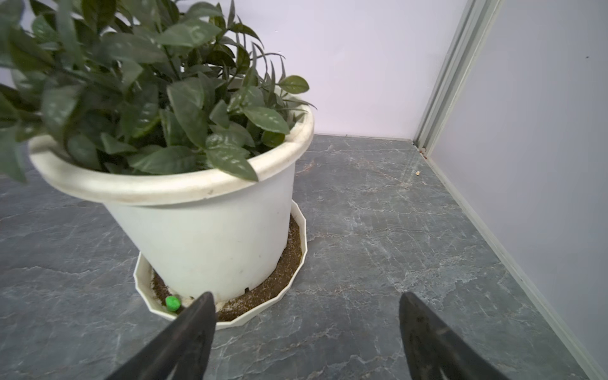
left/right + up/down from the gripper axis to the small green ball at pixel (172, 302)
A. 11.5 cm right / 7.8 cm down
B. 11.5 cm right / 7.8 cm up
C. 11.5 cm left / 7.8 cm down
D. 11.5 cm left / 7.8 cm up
C. 11.5 cm left / 7.8 cm down
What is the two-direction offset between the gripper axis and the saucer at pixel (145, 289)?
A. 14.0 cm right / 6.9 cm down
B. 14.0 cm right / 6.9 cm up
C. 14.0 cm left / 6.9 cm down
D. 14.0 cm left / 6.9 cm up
C. 14.0 cm left / 6.9 cm down
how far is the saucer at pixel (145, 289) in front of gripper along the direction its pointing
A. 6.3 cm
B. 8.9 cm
A. 6.3 cm
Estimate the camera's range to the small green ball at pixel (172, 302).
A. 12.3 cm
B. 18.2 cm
B. 18.2 cm
